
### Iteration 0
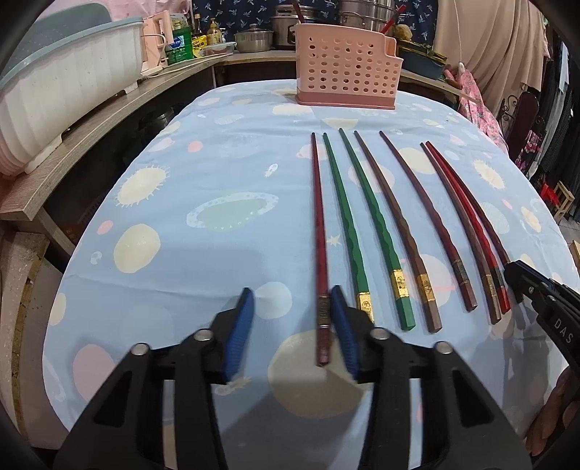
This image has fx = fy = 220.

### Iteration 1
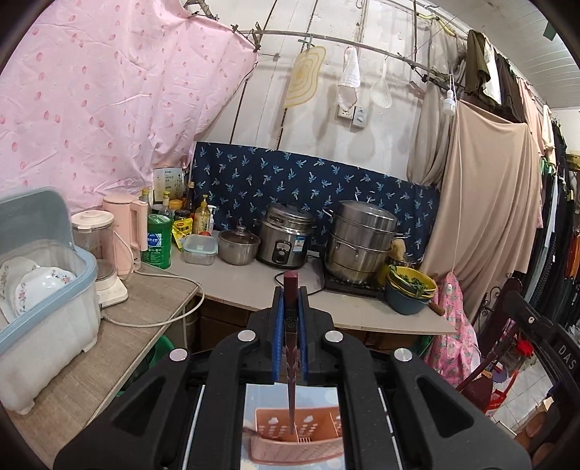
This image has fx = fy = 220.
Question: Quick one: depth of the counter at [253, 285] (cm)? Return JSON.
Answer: {"answer_cm": 80.8}

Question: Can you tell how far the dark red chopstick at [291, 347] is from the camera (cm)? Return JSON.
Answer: {"answer_cm": 11.0}

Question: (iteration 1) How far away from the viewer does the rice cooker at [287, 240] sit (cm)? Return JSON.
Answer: {"answer_cm": 95.2}

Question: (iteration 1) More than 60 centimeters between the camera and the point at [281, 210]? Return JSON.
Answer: {"answer": true}

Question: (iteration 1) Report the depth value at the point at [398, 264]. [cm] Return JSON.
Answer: {"answer_cm": 98.9}

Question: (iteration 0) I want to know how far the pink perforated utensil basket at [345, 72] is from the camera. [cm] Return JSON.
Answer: {"answer_cm": 28.3}

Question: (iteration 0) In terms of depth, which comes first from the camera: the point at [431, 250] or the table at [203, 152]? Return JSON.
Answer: {"answer": "point at [431, 250]"}

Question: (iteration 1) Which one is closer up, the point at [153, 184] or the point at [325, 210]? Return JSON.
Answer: {"answer": "point at [153, 184]"}

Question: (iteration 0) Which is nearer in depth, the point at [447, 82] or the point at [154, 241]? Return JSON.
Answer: {"answer": "point at [154, 241]"}

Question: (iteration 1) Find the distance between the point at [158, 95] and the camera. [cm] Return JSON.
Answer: {"answer_cm": 67.4}

